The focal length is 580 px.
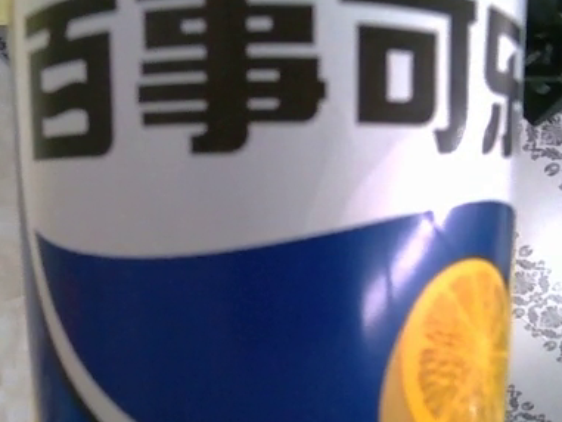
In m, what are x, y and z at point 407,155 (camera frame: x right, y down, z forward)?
(0.011, -0.005, 0.050)

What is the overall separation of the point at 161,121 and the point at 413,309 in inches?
1.06

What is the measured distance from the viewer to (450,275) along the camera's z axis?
53 millimetres

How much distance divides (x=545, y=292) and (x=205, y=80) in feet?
1.927

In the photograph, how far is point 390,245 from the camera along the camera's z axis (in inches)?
1.96

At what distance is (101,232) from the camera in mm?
50

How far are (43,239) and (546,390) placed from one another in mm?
669

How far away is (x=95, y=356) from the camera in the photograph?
50mm

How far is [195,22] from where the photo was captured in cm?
4.7

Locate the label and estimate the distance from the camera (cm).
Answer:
[267, 248], 4.7 cm

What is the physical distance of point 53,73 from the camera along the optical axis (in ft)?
0.171

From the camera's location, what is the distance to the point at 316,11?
0.047 meters

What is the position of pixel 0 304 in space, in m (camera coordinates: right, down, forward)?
(-0.204, 0.068, 0.415)

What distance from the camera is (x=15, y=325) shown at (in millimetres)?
411
